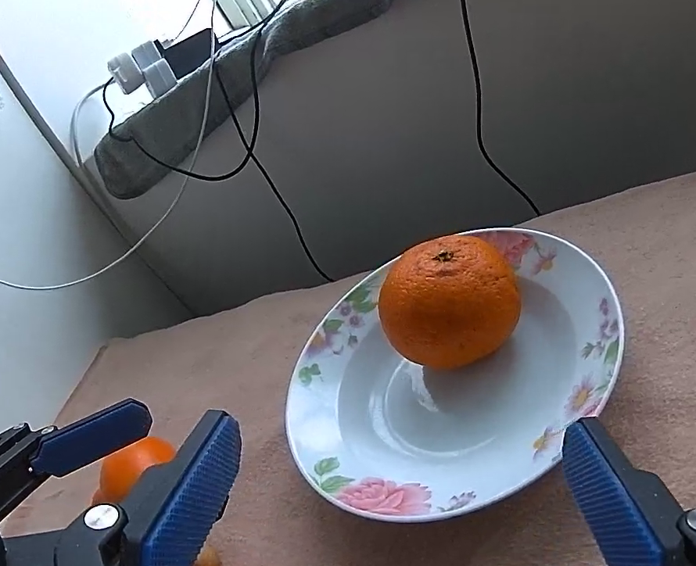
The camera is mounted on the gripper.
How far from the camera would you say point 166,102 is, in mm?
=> About 478 mm
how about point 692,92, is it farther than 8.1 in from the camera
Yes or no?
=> Yes
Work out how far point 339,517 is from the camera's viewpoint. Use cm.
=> About 22.9 cm
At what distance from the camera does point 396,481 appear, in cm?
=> About 20.7 cm
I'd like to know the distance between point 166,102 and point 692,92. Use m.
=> About 0.535 m
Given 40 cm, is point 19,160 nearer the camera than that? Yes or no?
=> No
